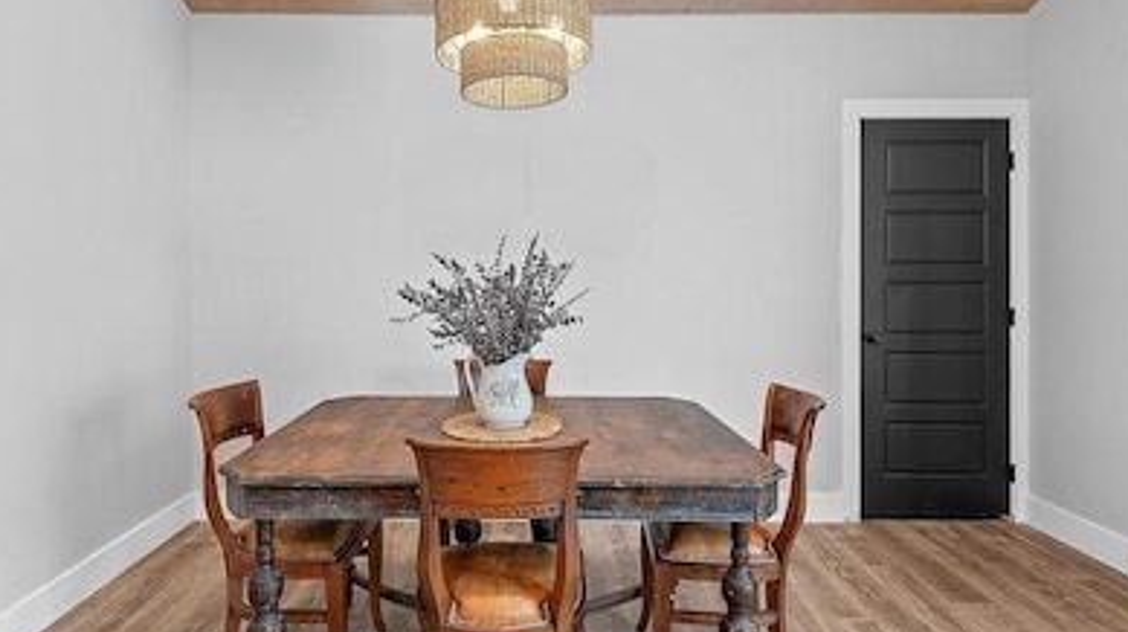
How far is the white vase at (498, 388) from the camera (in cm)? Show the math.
Edge pixels: (507, 359), (506, 431)
Real size ≈ 20.4 cm
Size in the image = √((507 − 506)² + (431 − 359)²) = 72 px
Focal length ≈ 860 px
Distance from the camera = focal length × real size / size in the image = 860 × 20.4 / 72 = 243.7 cm
